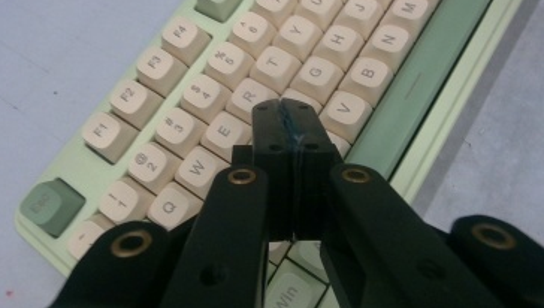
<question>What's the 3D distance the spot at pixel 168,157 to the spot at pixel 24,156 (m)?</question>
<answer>0.117 m.</answer>
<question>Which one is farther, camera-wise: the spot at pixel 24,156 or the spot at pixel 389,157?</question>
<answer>The spot at pixel 24,156.</answer>
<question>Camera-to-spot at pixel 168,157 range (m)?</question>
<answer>0.133 m.</answer>
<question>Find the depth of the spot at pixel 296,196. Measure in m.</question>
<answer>0.089 m.</answer>
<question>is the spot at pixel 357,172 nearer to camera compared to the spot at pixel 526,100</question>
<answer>Yes.</answer>
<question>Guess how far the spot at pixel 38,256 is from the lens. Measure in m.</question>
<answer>0.164 m.</answer>
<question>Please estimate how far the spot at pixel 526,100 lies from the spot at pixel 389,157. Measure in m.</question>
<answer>0.081 m.</answer>
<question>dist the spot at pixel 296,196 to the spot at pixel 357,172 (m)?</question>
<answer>0.018 m.</answer>
